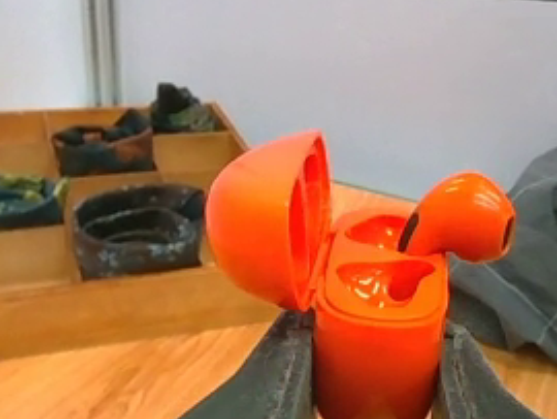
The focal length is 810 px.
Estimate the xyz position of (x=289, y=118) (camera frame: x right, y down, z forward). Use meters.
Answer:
(0.015, -0.103, 0.933)

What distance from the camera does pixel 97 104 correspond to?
3.366ft

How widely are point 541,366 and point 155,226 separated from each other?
0.299m

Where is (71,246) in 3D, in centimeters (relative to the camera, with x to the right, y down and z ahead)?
(-14.7, 2.7, 60.1)

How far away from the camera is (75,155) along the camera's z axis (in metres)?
0.700

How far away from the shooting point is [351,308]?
116 mm

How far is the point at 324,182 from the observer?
14.4 cm

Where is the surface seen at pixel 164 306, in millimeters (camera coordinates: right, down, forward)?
(-77, 67, 568)

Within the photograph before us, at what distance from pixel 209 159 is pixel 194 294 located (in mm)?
245

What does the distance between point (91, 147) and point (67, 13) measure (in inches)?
12.45

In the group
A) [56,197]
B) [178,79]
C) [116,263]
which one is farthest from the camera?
[178,79]

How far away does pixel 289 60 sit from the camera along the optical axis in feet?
2.975

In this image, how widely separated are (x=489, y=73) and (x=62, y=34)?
48.3 cm

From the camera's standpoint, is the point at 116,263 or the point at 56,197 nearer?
the point at 116,263

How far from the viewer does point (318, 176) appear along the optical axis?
14.0 cm

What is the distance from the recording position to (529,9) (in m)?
0.764

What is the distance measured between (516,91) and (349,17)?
19.3 centimetres

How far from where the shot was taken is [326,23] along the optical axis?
34.22 inches

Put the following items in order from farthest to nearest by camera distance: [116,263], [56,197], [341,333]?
[56,197] → [116,263] → [341,333]

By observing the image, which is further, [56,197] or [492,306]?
[56,197]

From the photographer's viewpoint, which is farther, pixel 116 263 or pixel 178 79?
pixel 178 79

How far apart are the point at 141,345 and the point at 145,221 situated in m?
0.095

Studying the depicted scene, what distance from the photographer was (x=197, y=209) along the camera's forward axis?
0.606m
